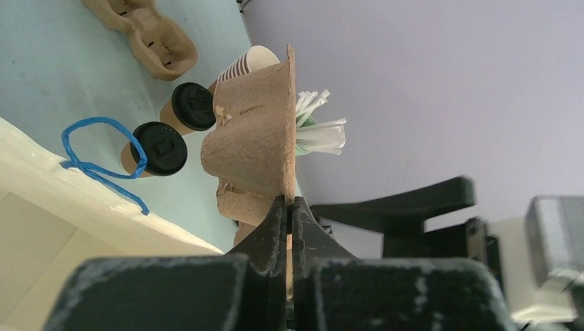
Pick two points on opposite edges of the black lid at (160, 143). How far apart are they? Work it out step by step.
Real size ≈ 8.5 cm
Edge pixels: (153, 121), (171, 173)
Size in the image = √((171 − 153)² + (173 − 121)²) = 55 px
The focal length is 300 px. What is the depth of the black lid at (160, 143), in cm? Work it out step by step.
Distance = focal length × real size / size in the image = 300 × 8.5 / 55 = 46.4 cm
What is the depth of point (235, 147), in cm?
15.1
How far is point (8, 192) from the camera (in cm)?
39.1
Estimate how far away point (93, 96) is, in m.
0.496
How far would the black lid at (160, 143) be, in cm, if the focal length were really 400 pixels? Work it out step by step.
Distance = focal length × real size / size in the image = 400 × 8.5 / 55 = 61.8 cm
